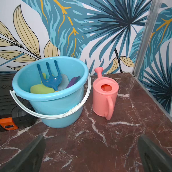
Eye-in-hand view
In the direction the gripper is pointing, how far off is the bucket @ x=57, y=110?
a. 0.268 meters
b. 0.151 meters
c. 0.047 meters
d. 0.084 meters
Answer:
b
The bucket @ x=57, y=110, relative to the gripper: left side or right side?
a. right
b. left
Answer:
b
